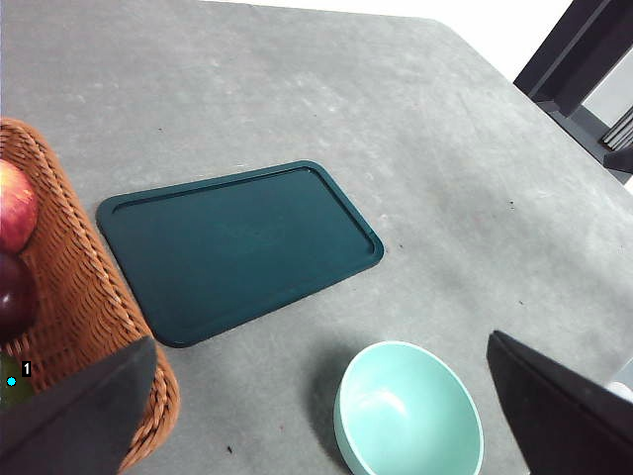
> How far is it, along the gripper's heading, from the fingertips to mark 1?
4.4 in
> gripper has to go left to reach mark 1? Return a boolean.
true
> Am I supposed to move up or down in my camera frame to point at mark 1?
down
